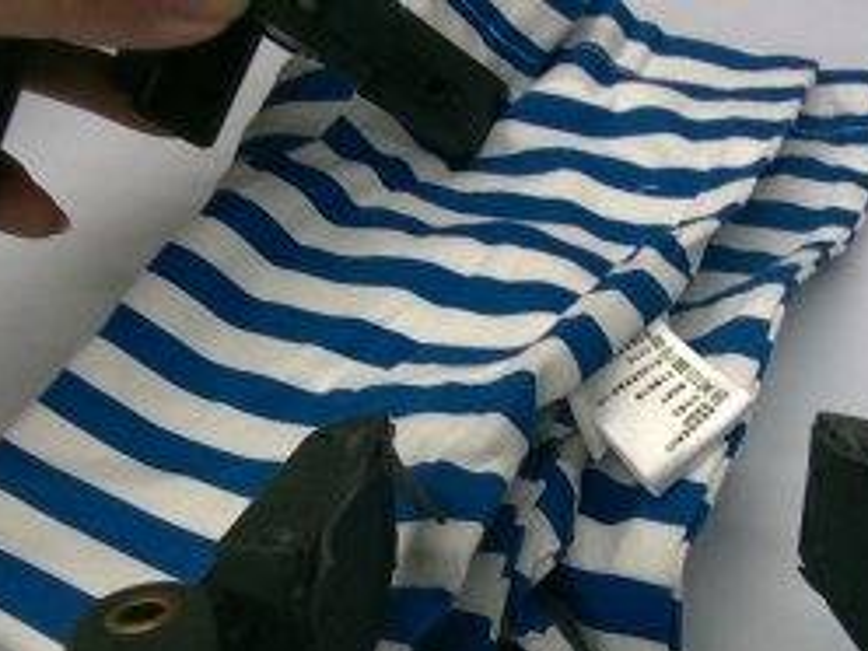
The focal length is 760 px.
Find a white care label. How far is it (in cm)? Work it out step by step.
Pixel: (656, 411)
Opposite edges: (610, 363), (699, 452)
Size in the image = sqrt((699 - 610)**2 + (452 - 363)**2) = 126 px
Real size ~ 2.1 cm
Distance = focal length * real size / size in the image = 760 * 2.1 / 126 = 12.7 cm
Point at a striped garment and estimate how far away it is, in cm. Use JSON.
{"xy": [400, 288], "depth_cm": 16.2}
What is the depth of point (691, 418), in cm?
12.7
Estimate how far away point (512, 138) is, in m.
0.188
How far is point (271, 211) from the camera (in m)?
0.180
